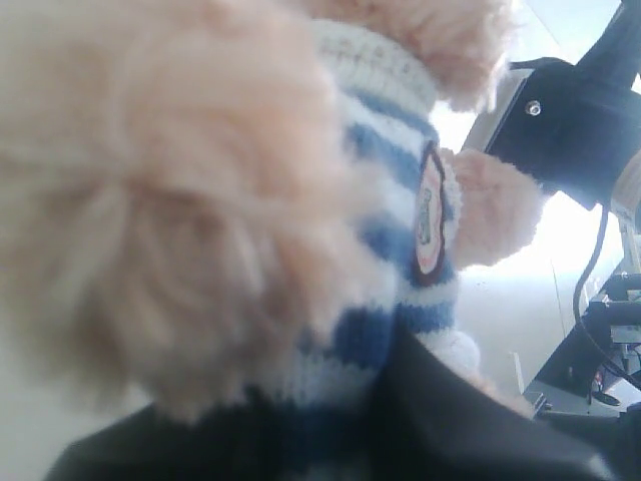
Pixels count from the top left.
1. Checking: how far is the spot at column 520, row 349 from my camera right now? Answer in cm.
67.5 cm
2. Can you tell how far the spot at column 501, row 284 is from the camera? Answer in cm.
66.0 cm
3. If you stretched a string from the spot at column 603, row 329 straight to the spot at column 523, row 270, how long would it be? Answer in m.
0.531 m
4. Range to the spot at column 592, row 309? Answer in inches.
44.6 in
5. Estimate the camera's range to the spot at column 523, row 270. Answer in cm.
75.0 cm
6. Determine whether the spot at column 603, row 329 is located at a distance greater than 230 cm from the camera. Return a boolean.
False
